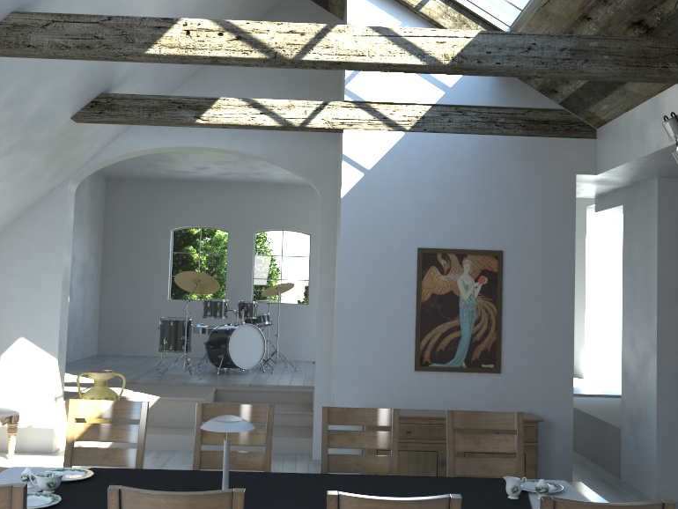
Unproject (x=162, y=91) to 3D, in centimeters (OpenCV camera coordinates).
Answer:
(-175, -162, 772)

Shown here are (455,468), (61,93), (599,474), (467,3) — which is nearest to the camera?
(455,468)

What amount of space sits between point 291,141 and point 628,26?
12.5ft

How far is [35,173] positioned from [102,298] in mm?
6074

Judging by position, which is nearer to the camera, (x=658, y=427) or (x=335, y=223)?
(x=658, y=427)

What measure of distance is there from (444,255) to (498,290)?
0.55 meters

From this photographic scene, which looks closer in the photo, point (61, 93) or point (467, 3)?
point (61, 93)

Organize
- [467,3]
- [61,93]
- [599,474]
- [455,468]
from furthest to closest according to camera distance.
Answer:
[599,474] → [467,3] → [61,93] → [455,468]

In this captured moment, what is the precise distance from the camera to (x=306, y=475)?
4.03 metres

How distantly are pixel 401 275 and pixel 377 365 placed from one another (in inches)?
31.2

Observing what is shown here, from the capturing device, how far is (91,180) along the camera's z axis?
12.2 meters

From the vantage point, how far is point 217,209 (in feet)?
43.0

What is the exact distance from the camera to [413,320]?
6.68 meters

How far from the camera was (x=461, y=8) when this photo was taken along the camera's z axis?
6.70 m

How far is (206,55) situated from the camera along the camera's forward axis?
4745 mm

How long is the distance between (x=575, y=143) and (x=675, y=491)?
10.1ft

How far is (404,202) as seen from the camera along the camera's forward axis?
672cm

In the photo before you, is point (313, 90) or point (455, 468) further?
point (313, 90)

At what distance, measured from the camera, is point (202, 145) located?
7959mm

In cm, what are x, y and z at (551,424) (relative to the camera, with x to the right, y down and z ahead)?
(181, 145, 667)

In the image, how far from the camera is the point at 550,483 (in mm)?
3969

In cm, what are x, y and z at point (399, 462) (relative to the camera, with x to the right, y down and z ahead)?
(48, 166, 628)

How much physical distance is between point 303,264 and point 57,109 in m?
7.18
